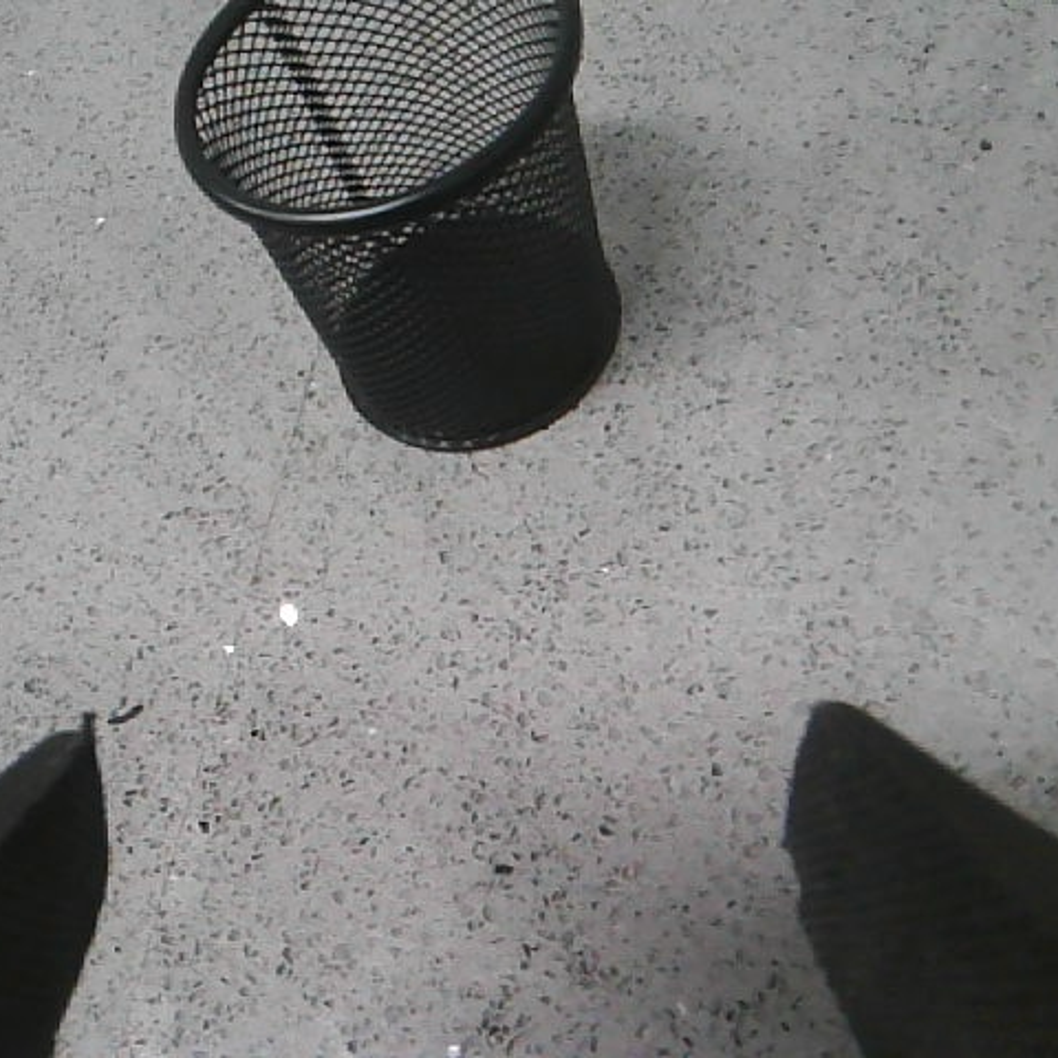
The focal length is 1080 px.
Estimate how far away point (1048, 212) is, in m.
0.278
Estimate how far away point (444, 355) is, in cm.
25.7
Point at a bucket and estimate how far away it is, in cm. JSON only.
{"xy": [400, 219], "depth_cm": 20.7}
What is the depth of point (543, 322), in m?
0.261
